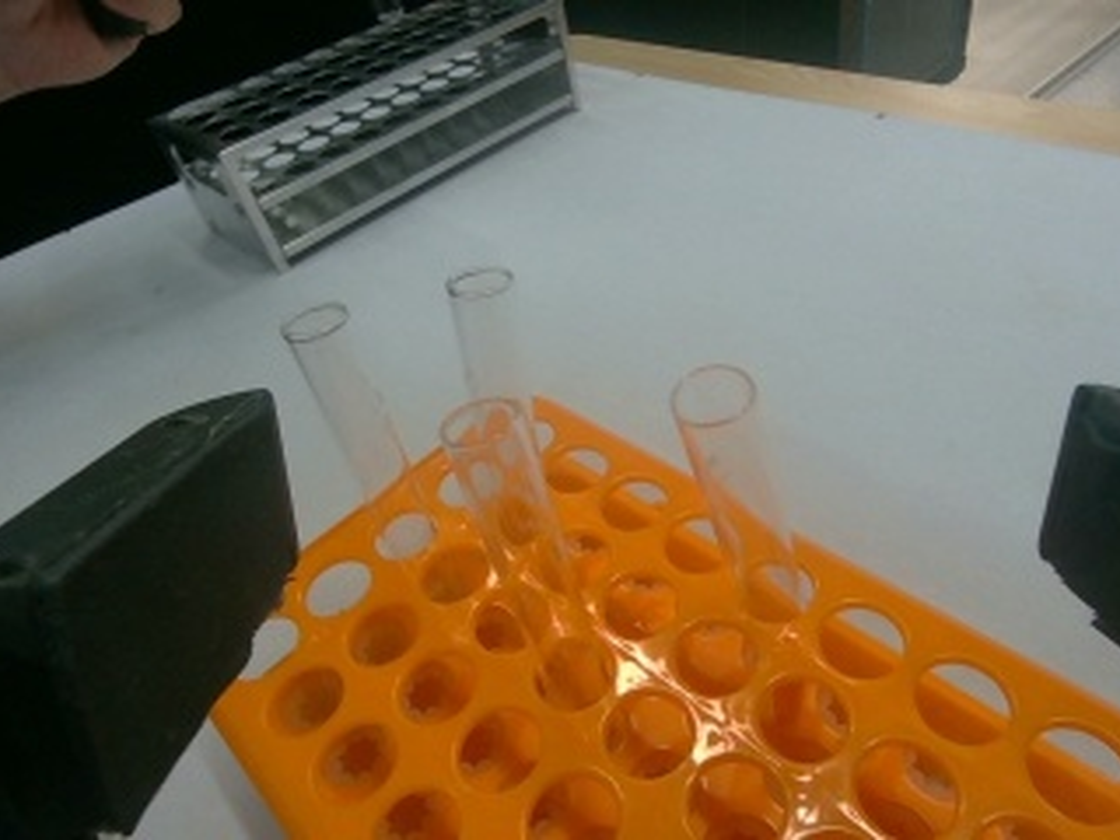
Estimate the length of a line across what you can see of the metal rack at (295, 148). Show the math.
Real span ~ 25.2 cm
Edges: (198, 201), (566, 48)
Apparent span = sqrt((566 - 198)**2 + (201 - 48)**2) = 399 px
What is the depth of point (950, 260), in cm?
34.2
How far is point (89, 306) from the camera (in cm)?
43.6
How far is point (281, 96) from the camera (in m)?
0.44
